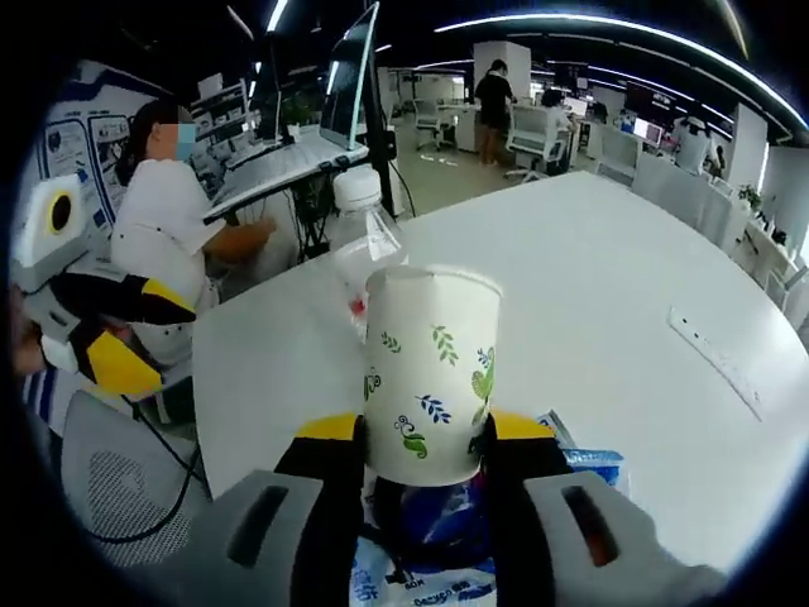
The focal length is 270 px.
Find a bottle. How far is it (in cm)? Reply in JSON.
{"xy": [367, 237], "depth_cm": 17.7}
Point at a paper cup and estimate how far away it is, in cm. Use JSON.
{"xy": [431, 340], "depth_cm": 8.7}
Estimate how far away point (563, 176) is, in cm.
68.8
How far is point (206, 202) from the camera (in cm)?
44.8
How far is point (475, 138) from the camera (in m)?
3.314
